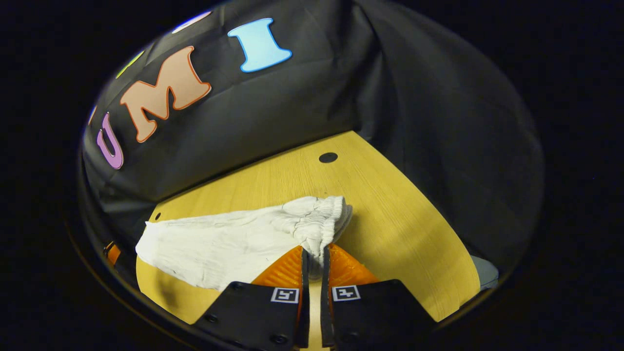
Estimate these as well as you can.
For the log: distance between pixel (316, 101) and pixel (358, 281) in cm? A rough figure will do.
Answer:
46 cm
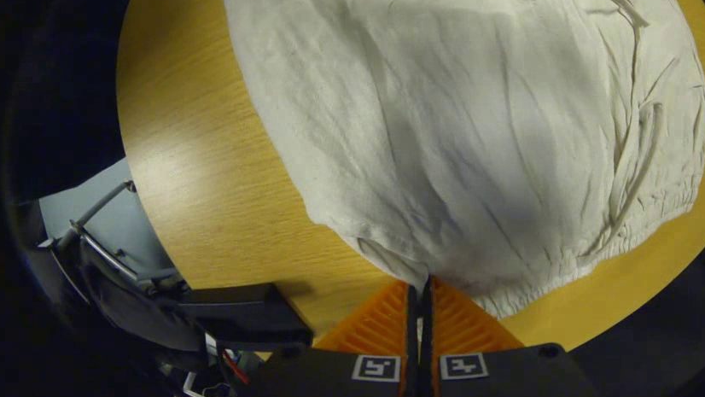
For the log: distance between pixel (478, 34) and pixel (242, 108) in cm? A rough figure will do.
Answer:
12 cm
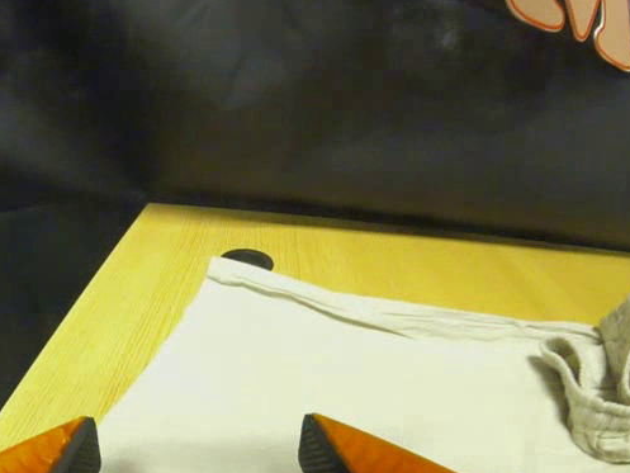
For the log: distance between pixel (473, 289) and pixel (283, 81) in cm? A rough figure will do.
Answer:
32 cm
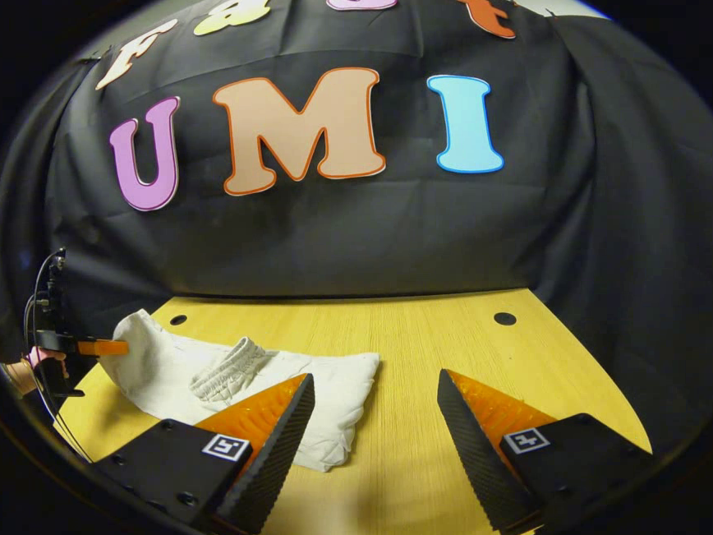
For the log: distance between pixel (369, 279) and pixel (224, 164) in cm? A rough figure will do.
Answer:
50 cm
